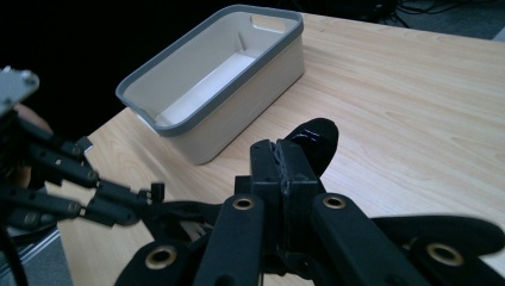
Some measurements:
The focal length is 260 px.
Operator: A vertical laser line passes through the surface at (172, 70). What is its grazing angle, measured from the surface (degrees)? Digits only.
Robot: 3
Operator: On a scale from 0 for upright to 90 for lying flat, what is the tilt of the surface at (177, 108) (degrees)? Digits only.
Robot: 87
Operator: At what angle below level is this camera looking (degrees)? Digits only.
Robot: 48
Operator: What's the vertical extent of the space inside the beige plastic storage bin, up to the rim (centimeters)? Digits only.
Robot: 8.6
